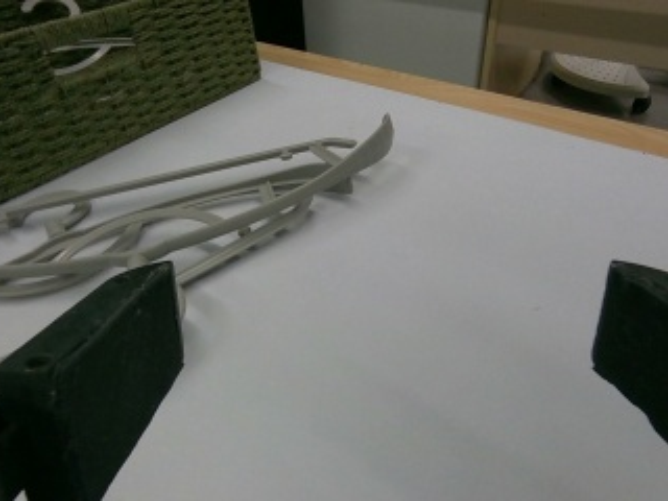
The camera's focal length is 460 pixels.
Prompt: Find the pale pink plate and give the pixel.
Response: I don't see any pale pink plate in this image.

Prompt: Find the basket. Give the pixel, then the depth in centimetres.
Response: [61, 105], 40.7 centimetres

